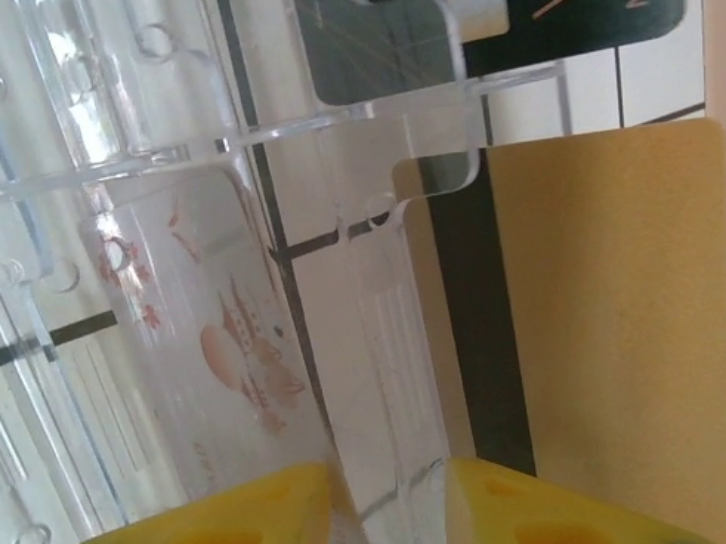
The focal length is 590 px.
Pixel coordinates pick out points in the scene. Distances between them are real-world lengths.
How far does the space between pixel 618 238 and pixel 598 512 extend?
0.137ft

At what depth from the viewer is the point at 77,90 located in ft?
0.449

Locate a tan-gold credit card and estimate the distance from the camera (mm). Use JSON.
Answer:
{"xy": [612, 345], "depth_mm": 97}

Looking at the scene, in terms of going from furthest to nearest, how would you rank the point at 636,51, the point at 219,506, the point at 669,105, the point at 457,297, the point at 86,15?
the point at 669,105, the point at 636,51, the point at 86,15, the point at 457,297, the point at 219,506

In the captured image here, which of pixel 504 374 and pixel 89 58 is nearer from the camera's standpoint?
pixel 504 374

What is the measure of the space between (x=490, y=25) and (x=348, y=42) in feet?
0.070

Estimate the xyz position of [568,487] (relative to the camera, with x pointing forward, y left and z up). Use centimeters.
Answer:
(11.2, -4.0, -4.2)

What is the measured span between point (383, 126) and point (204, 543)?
0.222 ft

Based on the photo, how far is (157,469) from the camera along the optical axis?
0.157 metres

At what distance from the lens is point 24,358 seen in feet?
0.444

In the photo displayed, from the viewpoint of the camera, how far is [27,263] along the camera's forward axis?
0.134 meters

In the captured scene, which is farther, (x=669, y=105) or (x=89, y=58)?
(x=669, y=105)

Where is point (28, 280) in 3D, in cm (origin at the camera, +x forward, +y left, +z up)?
(13.4, 7.6, -0.2)

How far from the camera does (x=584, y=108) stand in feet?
0.870

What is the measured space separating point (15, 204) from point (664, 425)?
5.49 inches

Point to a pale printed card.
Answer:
[235,345]

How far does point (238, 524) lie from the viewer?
0.232 feet

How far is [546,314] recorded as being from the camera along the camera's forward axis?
0.102 m

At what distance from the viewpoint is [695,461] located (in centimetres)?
9.7
